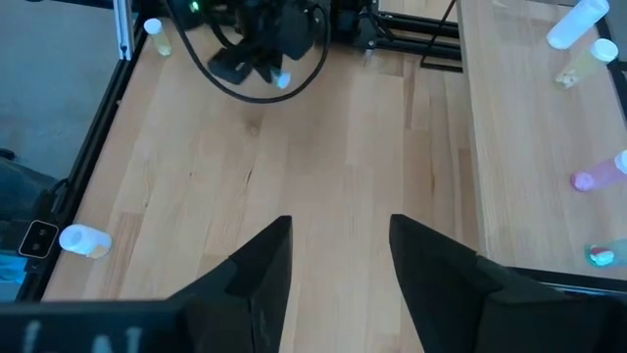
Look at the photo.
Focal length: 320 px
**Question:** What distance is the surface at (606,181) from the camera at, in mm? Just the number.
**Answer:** 326

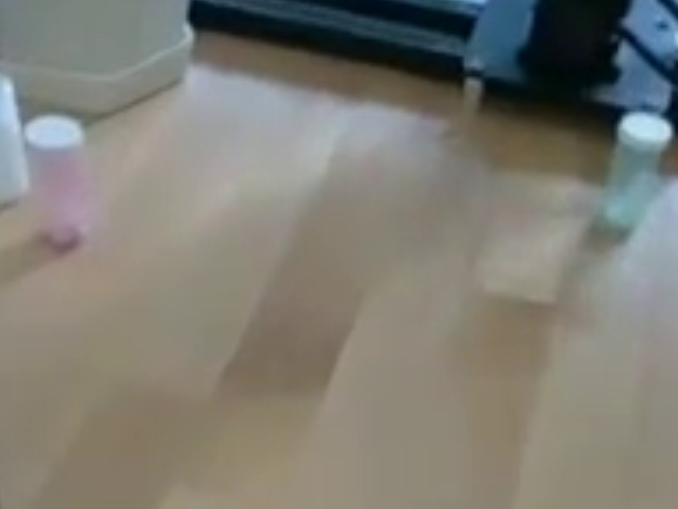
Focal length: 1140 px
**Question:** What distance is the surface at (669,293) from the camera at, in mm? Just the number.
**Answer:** 598

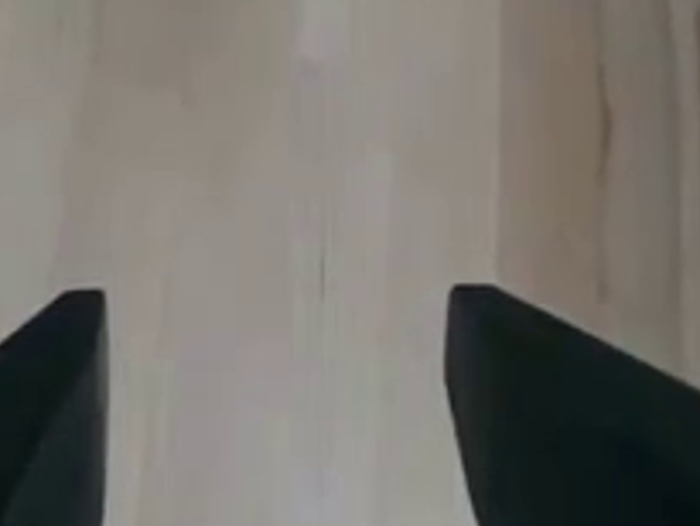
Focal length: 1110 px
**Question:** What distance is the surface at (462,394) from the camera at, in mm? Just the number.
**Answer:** 105

